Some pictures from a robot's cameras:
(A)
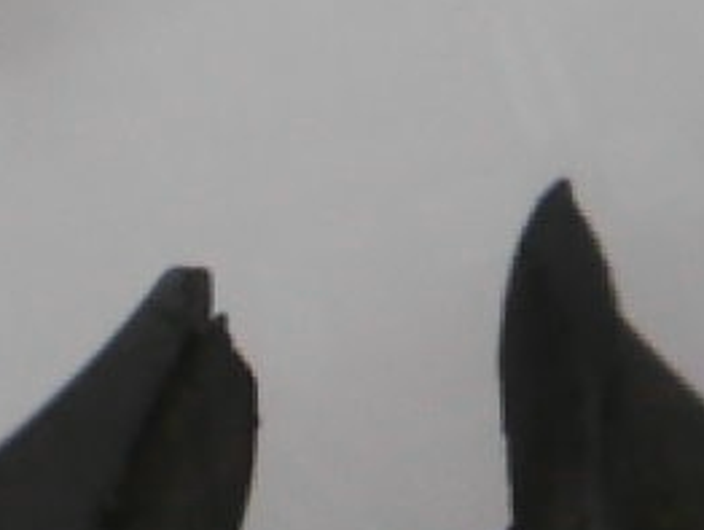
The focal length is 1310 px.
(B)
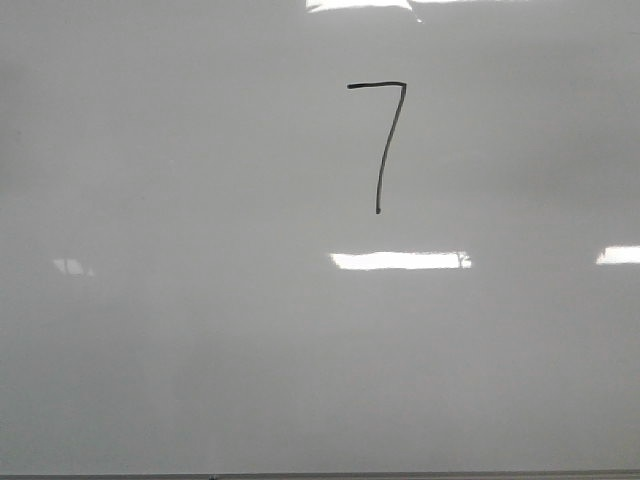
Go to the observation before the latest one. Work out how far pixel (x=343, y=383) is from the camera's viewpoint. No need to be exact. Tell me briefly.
42 cm, roughly.

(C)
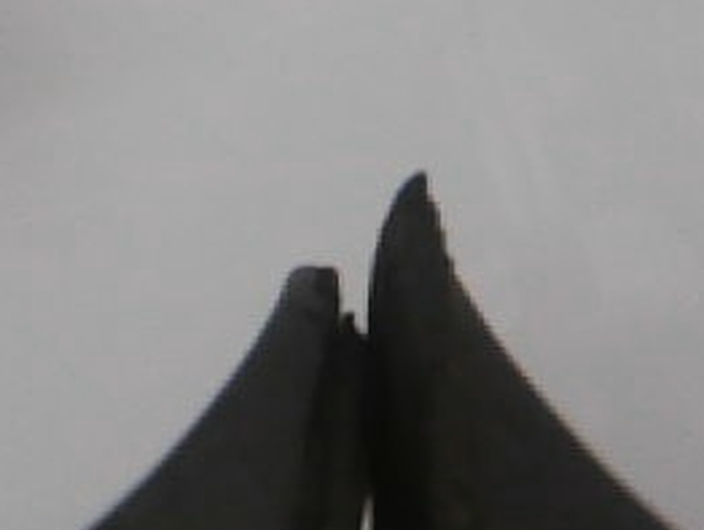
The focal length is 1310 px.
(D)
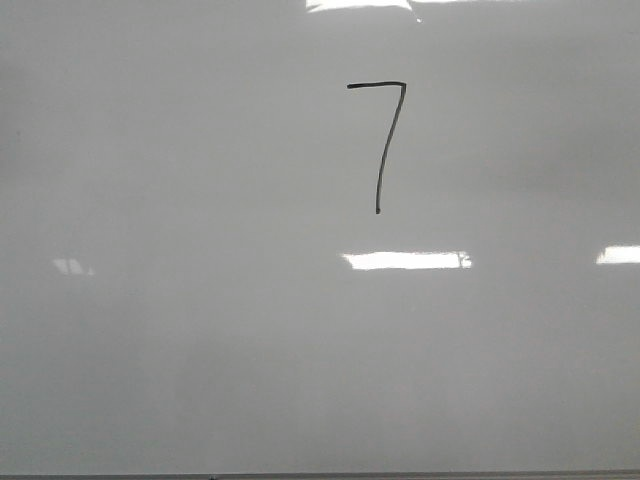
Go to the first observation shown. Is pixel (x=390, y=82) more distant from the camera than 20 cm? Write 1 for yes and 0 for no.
1

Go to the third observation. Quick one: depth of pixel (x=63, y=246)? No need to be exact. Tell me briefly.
Estimated at 37 cm.

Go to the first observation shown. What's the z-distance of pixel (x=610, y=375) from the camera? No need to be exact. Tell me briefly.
Maybe 10 cm.

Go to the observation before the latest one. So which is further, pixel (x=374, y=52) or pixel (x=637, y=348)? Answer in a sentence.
That would be pixel (x=637, y=348).

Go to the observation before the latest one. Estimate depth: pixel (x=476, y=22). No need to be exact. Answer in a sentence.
It's 37 cm away.

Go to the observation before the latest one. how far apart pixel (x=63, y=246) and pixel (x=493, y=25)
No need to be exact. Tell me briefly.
Straight line: 14 cm.

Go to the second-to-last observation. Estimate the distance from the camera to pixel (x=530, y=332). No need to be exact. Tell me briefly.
About 42 cm from the camera.

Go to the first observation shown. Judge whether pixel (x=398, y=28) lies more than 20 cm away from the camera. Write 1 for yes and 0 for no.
1

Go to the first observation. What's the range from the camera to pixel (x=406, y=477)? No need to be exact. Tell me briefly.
44 cm or so.

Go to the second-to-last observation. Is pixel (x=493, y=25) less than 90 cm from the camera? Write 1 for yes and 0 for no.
1

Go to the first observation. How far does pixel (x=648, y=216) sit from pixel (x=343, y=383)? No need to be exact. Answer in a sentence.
I'd say 11 cm.

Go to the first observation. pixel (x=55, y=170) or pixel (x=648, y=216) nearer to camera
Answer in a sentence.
It looks like pixel (x=55, y=170) is nearer.

